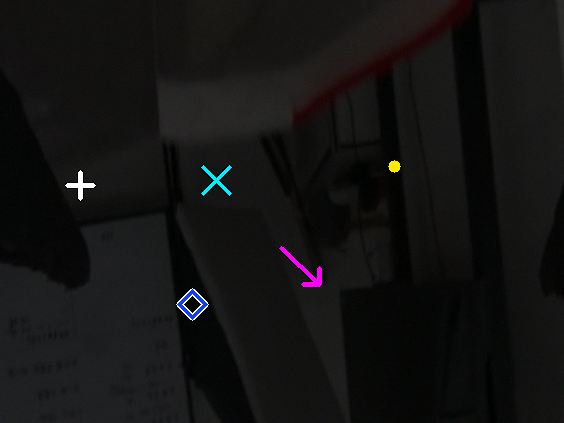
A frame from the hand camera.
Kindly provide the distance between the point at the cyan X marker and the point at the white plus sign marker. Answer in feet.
Just about 2.1 feet.

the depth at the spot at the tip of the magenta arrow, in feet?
Estimated at 9.3 feet.

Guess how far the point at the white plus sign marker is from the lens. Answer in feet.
Its depth is about 9.2 feet.

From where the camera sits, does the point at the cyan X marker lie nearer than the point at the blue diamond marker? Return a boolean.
False

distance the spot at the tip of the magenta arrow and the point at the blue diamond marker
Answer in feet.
It comes to 3.7 feet.

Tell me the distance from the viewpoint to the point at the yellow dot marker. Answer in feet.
Close to 4.9 feet.

